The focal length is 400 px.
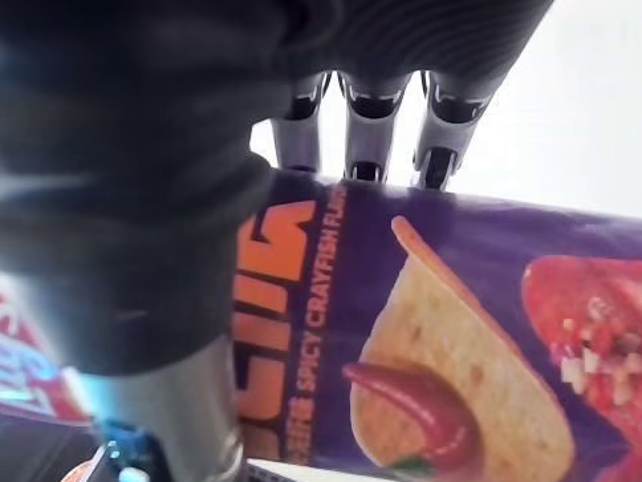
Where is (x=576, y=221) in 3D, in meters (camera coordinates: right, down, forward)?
(0.060, -0.004, 0.097)

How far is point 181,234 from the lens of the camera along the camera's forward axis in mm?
53

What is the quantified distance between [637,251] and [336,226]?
67 millimetres

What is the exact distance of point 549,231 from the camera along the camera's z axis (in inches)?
3.71

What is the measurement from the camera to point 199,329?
0.06 metres

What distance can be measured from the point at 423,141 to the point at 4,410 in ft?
0.43

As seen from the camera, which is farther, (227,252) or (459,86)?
(459,86)

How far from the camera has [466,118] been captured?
10.9cm

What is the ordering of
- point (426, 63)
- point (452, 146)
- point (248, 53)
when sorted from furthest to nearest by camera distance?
1. point (452, 146)
2. point (426, 63)
3. point (248, 53)

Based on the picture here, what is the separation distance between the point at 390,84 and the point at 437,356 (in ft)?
0.21

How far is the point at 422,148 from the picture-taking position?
0.13 m

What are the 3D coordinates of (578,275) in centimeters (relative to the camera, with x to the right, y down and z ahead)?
(5.6, 0.8, 8.8)

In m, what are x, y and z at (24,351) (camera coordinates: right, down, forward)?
(-0.067, 0.025, 0.087)

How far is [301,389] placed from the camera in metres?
0.09

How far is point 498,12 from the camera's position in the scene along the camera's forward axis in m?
0.07

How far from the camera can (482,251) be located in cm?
9.1

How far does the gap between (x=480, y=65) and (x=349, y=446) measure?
82mm

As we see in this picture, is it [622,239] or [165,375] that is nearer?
[165,375]

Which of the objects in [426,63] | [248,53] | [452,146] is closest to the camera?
[248,53]

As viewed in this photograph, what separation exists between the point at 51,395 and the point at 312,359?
6.2cm

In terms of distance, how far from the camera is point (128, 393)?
62mm
